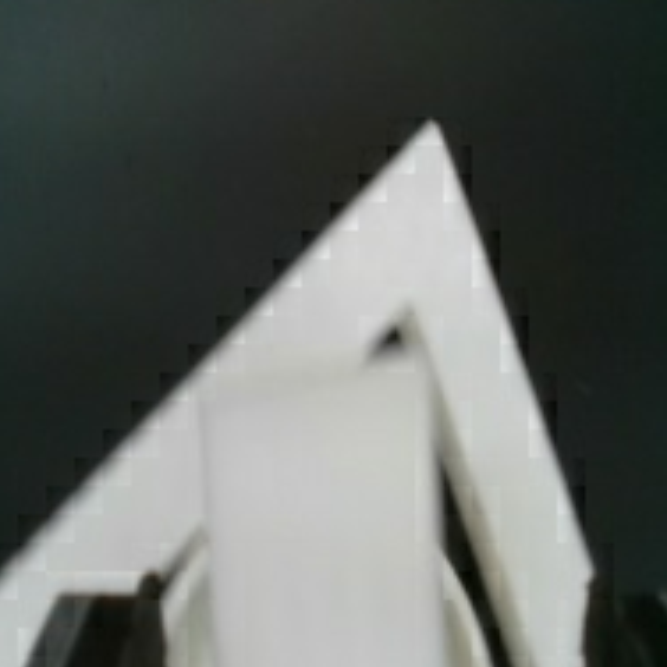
- Could you figure out which of the surface at <278, 1> and the leg @ <324, 516> is farther away? Tell me briefly.
- That's the surface at <278, 1>.
- Depth estimate for the surface at <211, 232>, please. Answer in cm. Tell me briefly.
- I'd estimate 16.9 cm.
- How far from the camera would you say the surface at <76, 370> is (cm)? Tell me briefly.
- The camera is 16.5 cm from the surface at <76, 370>.
- Compared with the surface at <65, 445>, is the surface at <228, 360> closer to the camera? Yes or no?
- yes
- From the leg @ <324, 516>, how far is the surface at <211, 232> (cm)? Tell me briefly.
- Around 9.5 cm, point to point.
- From where the camera sits, does the surface at <367, 122> lie nearer than the surface at <544, 654>? Yes or no?
- no
- Quick check: how far is the surface at <544, 654> from the surface at <76, 370> (cm)? Tell me briefly.
- The distance is about 14.0 cm.
